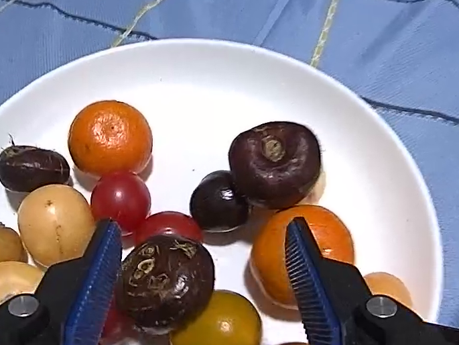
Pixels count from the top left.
The dark fruit at pixel 275,161 width?
A: 4.0cm B: 6.2cm
A: 4.0cm

I'd like the distance from the camera to the dark fruit at pixel 275,161.
A: 17.5cm B: 74.9cm C: 155.0cm D: 36.2cm
A: 17.5cm

How far into the scene is the pale round fruit at pixel 55,221, counting from the camera?
A: 52.1cm B: 25.0cm C: 36.1cm D: 17.3cm
D: 17.3cm

